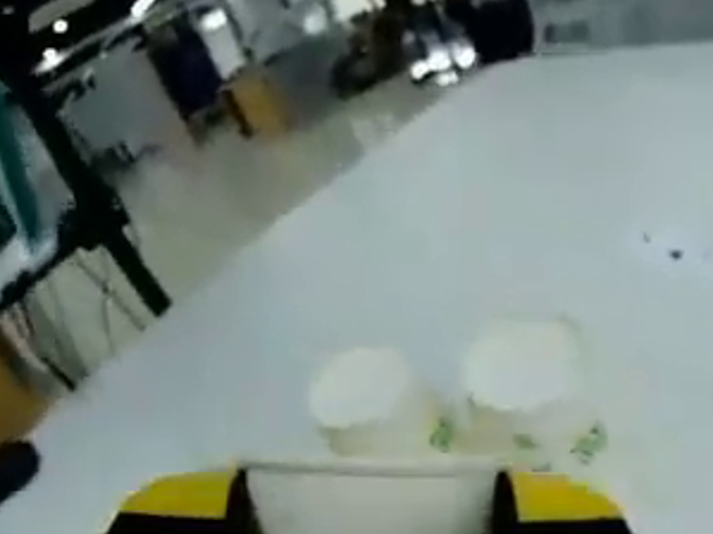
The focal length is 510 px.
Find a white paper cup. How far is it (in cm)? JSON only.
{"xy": [375, 408], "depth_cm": 20.1}
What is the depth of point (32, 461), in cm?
39.4
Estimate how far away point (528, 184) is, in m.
0.494
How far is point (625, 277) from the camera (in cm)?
31.9
